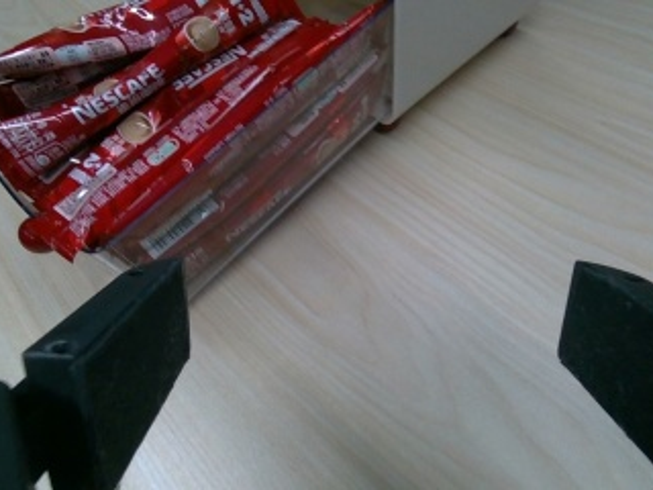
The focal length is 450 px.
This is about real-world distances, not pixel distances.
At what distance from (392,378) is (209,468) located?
0.078 meters

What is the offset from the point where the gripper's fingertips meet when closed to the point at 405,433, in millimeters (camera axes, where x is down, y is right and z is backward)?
(65, 20, -55)

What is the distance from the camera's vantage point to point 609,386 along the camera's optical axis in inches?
3.17

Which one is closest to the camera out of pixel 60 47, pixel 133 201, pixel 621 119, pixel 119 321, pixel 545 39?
pixel 119 321

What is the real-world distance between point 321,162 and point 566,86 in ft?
0.554

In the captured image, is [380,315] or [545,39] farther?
[545,39]

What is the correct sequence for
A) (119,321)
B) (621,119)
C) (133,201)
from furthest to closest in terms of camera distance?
(621,119)
(133,201)
(119,321)

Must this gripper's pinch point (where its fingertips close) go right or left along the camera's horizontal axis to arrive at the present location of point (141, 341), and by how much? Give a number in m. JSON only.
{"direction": "left", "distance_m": 0.040}

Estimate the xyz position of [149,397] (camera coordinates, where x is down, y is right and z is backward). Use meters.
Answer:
(0.026, -0.030, -0.076)

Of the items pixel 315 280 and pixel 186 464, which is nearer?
pixel 186 464

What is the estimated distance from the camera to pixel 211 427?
17.4 cm

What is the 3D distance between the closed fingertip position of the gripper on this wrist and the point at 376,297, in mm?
91

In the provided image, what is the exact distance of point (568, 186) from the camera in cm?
22.6

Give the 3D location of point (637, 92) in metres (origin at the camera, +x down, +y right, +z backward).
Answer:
(-0.091, 0.186, -0.261)

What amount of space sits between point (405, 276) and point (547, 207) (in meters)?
0.083

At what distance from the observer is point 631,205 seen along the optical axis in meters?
0.216

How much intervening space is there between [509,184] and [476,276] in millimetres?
60

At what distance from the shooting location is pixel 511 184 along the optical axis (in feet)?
0.755

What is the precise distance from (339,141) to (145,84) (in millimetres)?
90

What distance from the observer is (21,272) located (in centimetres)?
22.6

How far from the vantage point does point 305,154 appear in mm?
205

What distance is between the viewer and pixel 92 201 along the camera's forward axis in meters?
0.159

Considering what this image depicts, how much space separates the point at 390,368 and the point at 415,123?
0.150 metres

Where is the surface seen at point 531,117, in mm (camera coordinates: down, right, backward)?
(-75, 120, -257)

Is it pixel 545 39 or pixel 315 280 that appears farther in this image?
pixel 545 39

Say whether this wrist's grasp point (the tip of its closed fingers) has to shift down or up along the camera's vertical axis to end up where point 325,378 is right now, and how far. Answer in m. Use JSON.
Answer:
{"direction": "down", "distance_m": 0.048}

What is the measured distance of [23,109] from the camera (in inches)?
8.19
